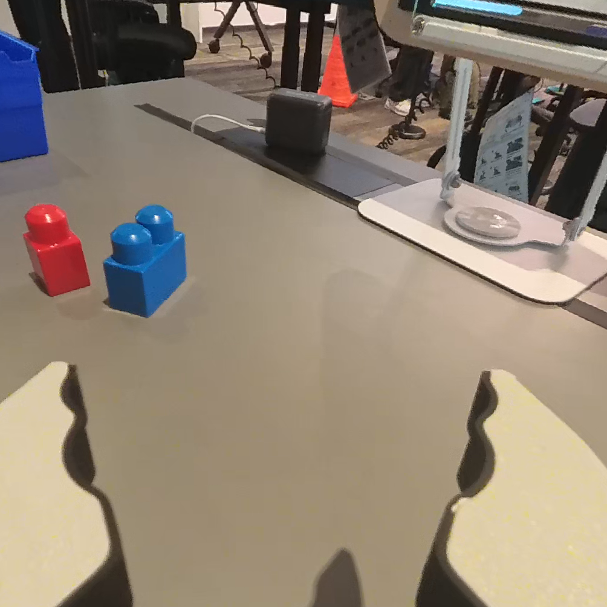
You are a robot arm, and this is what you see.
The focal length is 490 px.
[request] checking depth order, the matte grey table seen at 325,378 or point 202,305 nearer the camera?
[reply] The matte grey table seen at 325,378 is closer to the camera.
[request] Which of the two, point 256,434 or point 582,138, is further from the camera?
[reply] It's point 582,138.
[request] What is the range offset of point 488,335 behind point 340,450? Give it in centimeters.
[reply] The gap is 11 centimeters.
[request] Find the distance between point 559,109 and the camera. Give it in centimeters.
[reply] It's about 177 centimeters away.
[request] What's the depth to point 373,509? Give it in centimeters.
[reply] About 23 centimeters from the camera.
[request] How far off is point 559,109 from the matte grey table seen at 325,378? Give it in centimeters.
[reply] It's about 178 centimeters.
